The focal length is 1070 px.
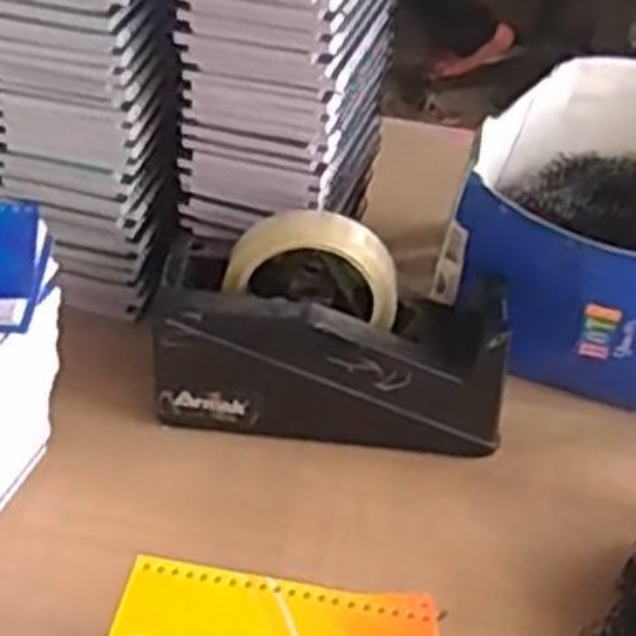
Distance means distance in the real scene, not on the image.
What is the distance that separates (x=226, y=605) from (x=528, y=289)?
300mm

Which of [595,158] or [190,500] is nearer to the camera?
[190,500]

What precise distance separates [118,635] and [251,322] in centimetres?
22.1

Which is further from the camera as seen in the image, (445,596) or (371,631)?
(445,596)

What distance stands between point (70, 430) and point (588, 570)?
320mm

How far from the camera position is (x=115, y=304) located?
74.0cm

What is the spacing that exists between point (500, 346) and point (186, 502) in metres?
0.203

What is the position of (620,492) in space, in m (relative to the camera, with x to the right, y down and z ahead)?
(0.185, 0.107, 0.653)

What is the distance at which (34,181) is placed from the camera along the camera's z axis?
2.341 feet

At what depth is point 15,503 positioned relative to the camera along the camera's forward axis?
61.3cm

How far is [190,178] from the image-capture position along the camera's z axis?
0.687 meters

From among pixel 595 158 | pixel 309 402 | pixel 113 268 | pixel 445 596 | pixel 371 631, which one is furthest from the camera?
pixel 595 158

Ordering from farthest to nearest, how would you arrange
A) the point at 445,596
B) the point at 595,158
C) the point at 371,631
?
the point at 595,158
the point at 445,596
the point at 371,631

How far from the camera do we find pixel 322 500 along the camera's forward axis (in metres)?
0.631

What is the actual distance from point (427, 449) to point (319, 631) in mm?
237

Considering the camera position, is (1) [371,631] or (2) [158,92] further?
(2) [158,92]

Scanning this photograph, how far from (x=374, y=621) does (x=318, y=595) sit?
28mm

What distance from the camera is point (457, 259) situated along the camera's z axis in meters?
0.692

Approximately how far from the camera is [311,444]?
2.203ft

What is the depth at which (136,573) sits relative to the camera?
466 millimetres

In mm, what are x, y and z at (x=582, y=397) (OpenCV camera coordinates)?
(178, 54, 723)

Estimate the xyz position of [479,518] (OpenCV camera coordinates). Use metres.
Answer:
(0.096, 0.119, 0.633)

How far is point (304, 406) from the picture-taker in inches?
25.61
